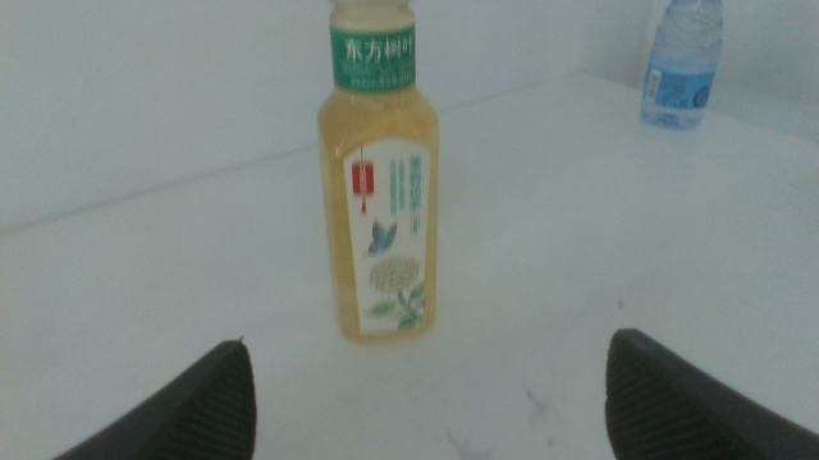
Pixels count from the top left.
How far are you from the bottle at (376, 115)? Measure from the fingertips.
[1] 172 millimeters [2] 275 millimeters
1

